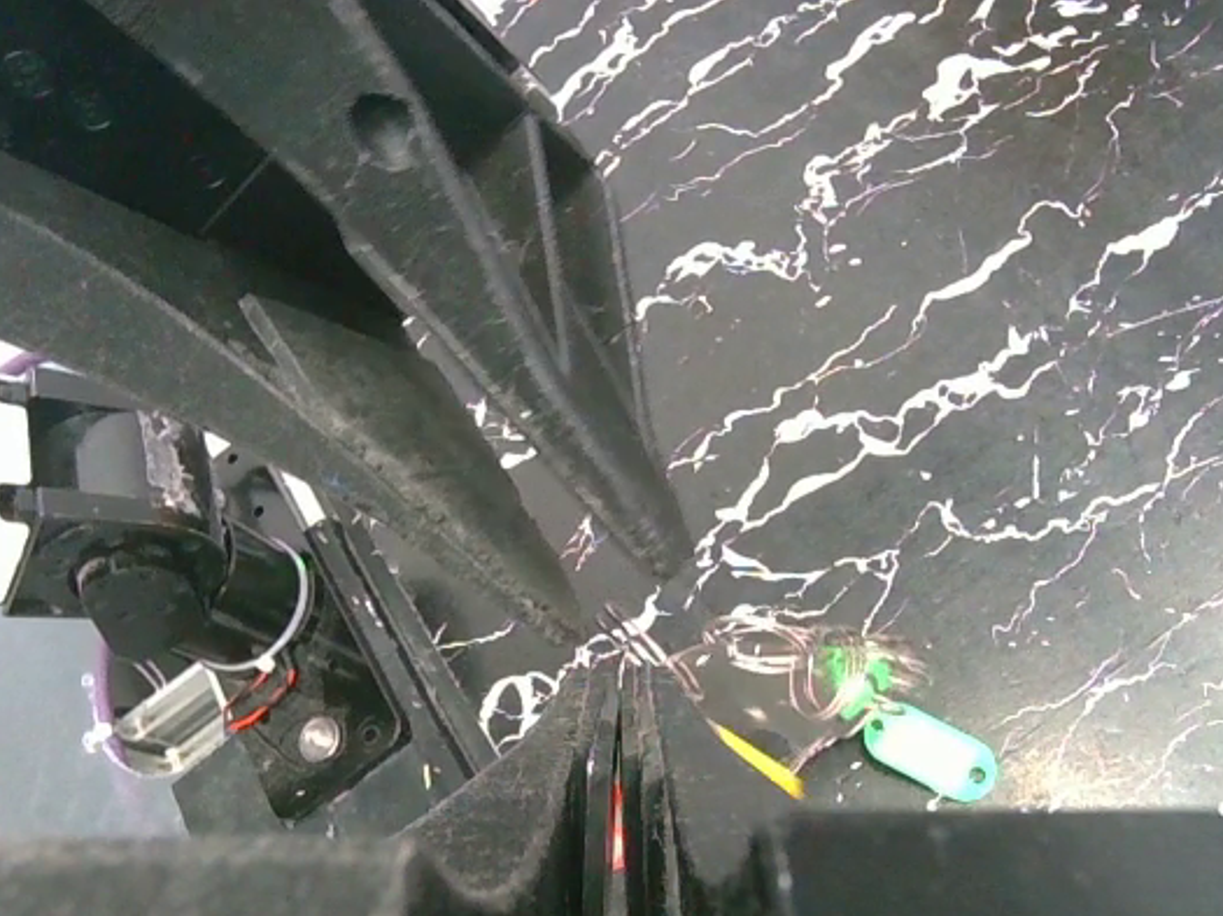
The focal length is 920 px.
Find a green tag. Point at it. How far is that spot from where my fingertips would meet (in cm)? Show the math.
Where the fingertips would meet: pixel (592, 669), depth ~ 14.9 cm
Green tag: pixel (916, 744), depth ~ 33.1 cm
Forward = object depth - fingertip depth = 33.1 - 14.9 = 18.2 cm
Right of the fingertips ~ 10.7 cm
Down from the fingertips ~ 4.8 cm
Straight-line distance = sqrt(forward**2 + right**2 + down**2) = sqrt(18.2**2 + 10.7**2 + 4.8**2) = 21.7 cm
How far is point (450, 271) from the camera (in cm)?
12.2
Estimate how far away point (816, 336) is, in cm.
40.5
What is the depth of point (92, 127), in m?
0.115
